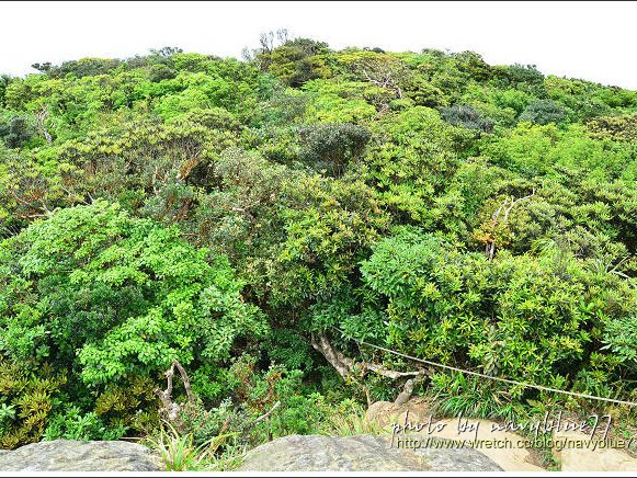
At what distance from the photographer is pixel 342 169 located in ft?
29.3

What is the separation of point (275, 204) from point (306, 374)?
2.87 metres

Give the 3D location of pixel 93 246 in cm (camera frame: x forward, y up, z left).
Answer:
(617, -10, 309)

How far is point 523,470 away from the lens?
3929 mm

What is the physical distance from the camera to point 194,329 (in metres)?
5.87

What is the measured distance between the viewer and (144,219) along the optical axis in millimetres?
6885

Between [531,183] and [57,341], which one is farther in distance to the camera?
[531,183]

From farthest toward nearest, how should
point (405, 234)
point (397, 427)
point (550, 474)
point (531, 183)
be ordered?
point (531, 183) > point (405, 234) > point (397, 427) > point (550, 474)

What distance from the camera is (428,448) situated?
3.42 meters

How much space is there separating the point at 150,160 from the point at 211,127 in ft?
10.6

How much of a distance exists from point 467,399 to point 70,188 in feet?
28.6

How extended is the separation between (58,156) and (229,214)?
5498 millimetres

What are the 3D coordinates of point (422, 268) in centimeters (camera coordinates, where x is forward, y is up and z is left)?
(550, -36, -128)

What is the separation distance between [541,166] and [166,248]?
10041 mm

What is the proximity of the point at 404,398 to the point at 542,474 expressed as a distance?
2.75m

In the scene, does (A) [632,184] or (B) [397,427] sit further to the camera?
(A) [632,184]

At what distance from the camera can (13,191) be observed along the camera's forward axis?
8.84m

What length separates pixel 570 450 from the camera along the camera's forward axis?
4128 mm

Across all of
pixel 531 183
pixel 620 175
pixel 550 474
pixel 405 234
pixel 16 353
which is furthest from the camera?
pixel 620 175

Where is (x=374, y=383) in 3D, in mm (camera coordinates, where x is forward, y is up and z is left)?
(5982, -1927, -747)

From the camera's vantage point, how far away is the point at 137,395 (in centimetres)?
554

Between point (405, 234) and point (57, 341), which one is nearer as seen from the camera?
point (57, 341)

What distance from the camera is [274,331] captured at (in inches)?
287
